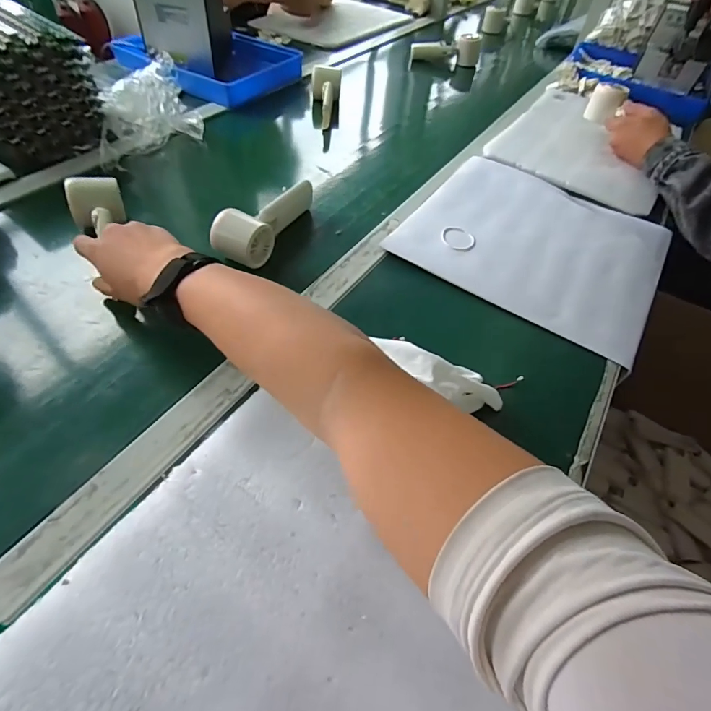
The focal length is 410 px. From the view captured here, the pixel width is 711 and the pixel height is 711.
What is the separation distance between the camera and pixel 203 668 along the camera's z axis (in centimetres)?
23.5

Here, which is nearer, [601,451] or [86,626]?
[86,626]

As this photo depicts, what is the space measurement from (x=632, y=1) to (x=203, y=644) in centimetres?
146.0

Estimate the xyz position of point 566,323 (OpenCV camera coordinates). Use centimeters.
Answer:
(24.4, -3.7, 47.1)

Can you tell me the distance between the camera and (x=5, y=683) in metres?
0.222

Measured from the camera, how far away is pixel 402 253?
0.521 metres

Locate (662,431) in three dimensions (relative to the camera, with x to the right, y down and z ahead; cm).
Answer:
(60.2, 14.9, 79.9)

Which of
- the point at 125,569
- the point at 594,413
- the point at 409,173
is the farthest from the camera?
the point at 409,173

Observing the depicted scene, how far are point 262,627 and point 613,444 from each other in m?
0.797

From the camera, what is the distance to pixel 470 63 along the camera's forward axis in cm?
102.1

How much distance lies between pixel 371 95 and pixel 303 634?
1203 mm

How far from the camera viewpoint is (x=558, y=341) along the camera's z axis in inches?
18.27

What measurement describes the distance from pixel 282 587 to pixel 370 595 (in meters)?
0.057

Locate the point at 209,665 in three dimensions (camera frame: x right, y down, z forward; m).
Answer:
(-0.084, 0.179, 0.236)

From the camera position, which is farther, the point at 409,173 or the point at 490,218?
the point at 409,173

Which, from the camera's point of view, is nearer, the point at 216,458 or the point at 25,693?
the point at 25,693

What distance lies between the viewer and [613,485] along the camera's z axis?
77.2cm

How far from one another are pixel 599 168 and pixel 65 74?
0.849m

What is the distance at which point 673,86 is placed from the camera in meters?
0.881

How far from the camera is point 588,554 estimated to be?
13.5 centimetres

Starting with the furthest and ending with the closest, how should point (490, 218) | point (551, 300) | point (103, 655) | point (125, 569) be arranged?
point (490, 218) → point (551, 300) → point (125, 569) → point (103, 655)

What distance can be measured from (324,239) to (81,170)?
401 millimetres

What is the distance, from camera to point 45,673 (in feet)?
0.743
